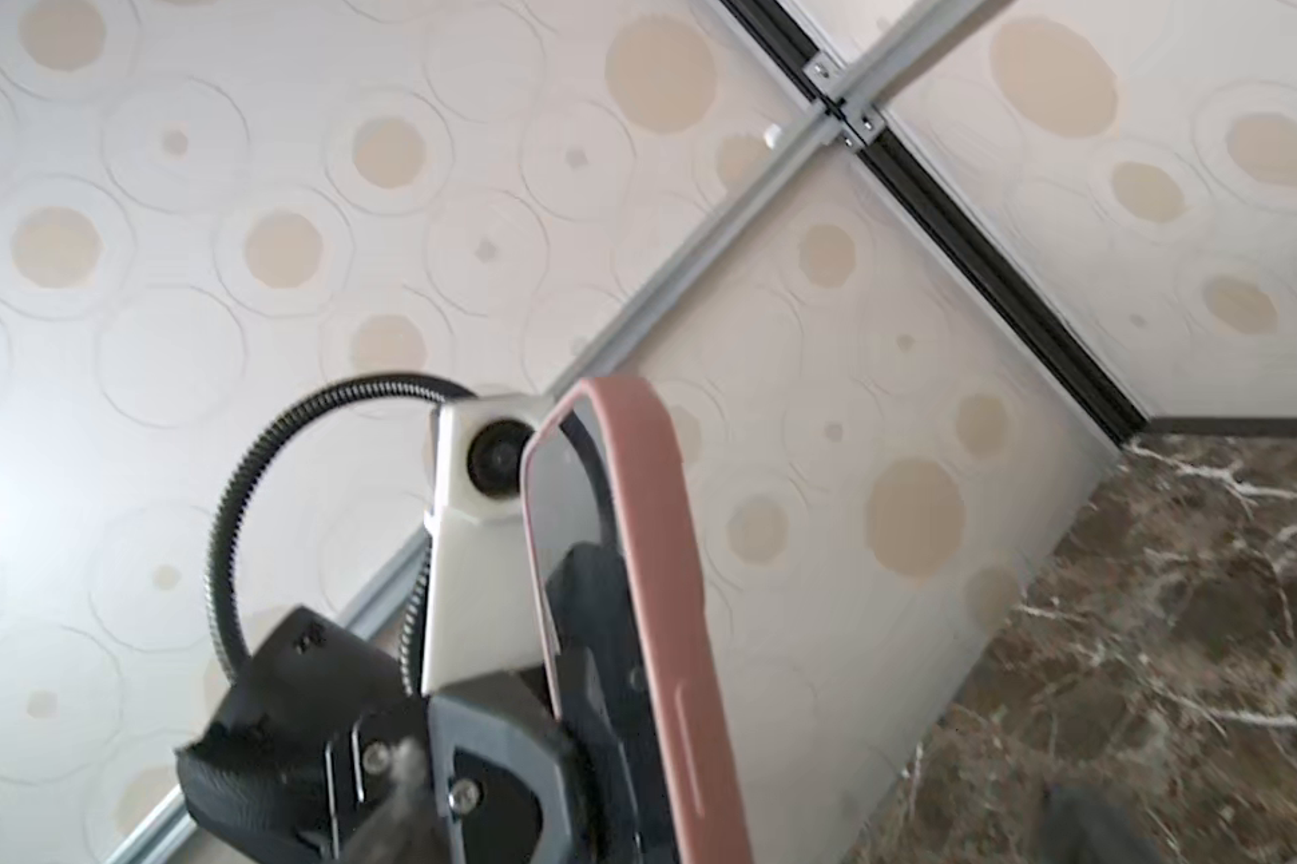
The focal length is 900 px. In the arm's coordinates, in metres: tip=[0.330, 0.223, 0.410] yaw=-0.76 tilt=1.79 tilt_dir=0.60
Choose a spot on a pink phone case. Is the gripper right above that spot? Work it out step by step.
Pink phone case: at (642, 454)
Going straight down, the gripper lands: below the picture
Gap right in the picture: about 0.004 m
Gap up in the picture: about 0.054 m
Picture right, in the arm's axes = (cos(yaw), sin(yaw)) = (cos(-0.76), sin(-0.76)) = (0.725, -0.689)
Picture up, in the arm's axes = (-sin(yaw), cos(yaw)) = (0.689, 0.725)
Move = gap right * picture right + gap up * picture up = 0.004 * (0.725, -0.689) + 0.054 * (0.689, 0.725) = (0.040, 0.036) m
Goal = tip + move = (0.330, 0.223) + (0.040, 0.036) = (0.370, 0.259) m
Distance to move = sqrt(0.040^2 + 0.036^2) = 0.054 m
Lined up (within 0.02 m)? 0.054 >= 0.02, so no
